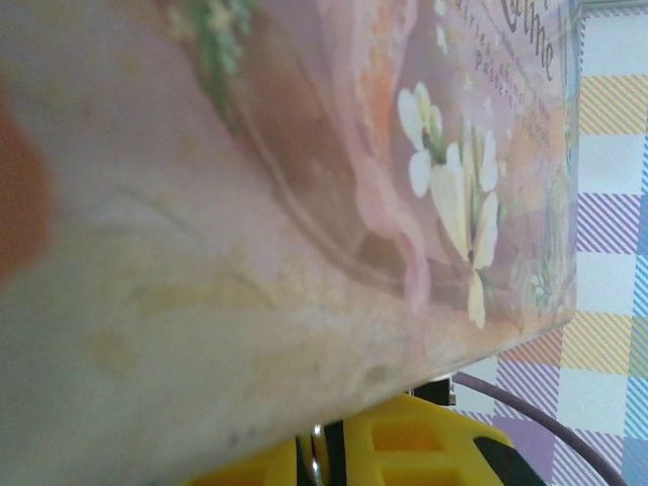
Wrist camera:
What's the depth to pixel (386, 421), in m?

0.069 meters

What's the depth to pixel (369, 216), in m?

0.063 meters

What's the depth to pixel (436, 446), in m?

0.060 meters

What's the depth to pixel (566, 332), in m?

0.591 meters

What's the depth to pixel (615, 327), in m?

0.576 meters

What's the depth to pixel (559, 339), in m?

0.593 meters

